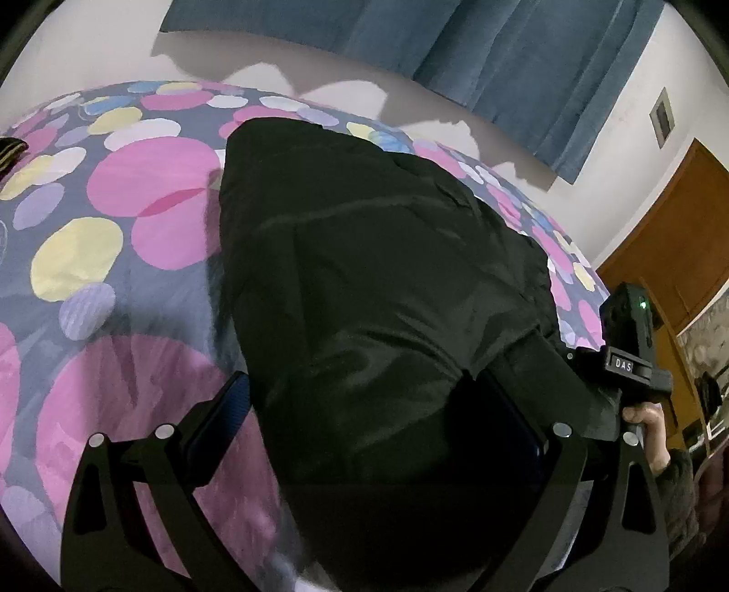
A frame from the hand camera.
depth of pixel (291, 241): 128mm
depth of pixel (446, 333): 118mm
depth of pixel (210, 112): 327mm
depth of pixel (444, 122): 724mm
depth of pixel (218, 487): 99mm
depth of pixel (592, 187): 1064mm
